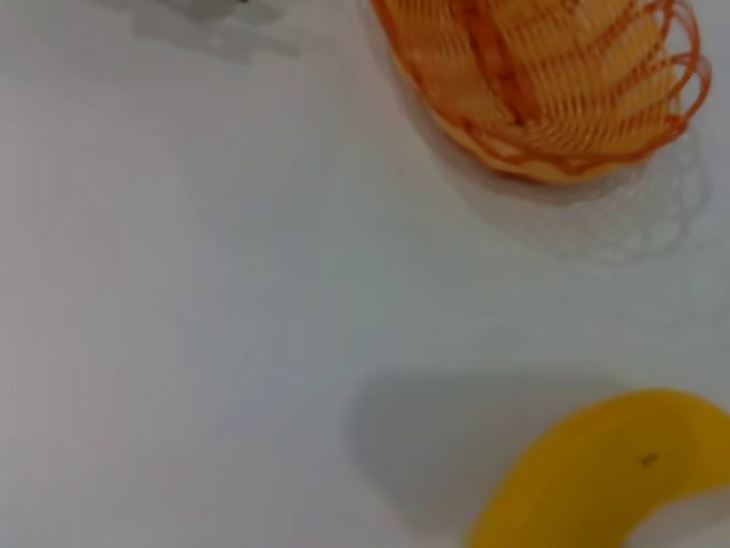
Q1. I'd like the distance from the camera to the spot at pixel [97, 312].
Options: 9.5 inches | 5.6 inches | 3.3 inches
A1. 9.5 inches

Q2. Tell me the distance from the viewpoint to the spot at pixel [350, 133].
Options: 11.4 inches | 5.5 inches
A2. 11.4 inches

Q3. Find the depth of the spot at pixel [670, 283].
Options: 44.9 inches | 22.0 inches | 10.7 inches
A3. 10.7 inches

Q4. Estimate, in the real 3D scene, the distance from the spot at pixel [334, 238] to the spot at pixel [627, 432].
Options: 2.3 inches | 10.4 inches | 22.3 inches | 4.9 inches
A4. 4.9 inches

